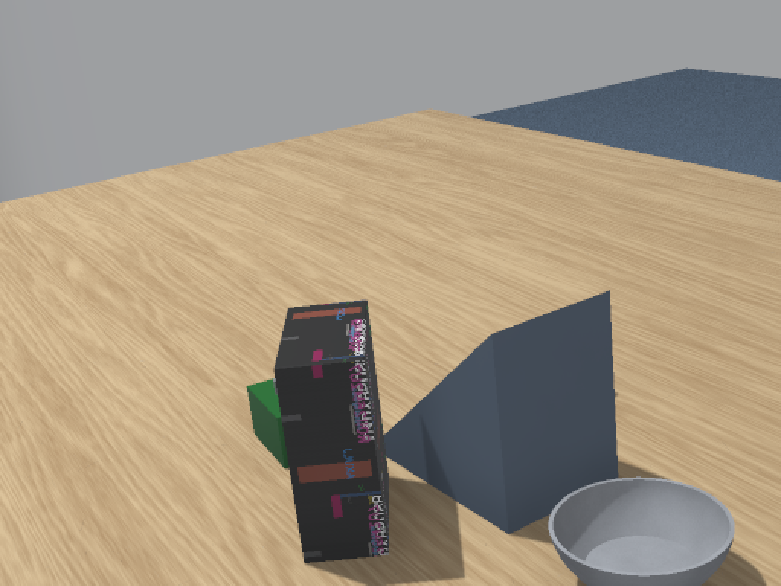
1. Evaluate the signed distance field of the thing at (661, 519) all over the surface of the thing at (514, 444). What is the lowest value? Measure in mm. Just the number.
35
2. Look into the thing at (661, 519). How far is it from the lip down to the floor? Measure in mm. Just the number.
27
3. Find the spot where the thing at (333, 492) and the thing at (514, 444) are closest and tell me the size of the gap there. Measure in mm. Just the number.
13
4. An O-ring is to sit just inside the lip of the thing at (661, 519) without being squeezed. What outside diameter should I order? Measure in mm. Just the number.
88
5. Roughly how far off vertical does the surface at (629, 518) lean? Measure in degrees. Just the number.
36
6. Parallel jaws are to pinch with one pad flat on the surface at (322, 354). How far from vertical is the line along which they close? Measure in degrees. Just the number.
1
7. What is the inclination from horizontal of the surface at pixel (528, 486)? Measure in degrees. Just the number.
90
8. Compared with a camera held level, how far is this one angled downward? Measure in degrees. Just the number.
20
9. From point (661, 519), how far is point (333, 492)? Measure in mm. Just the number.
180
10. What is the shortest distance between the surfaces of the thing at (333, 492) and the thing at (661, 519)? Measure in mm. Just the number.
94
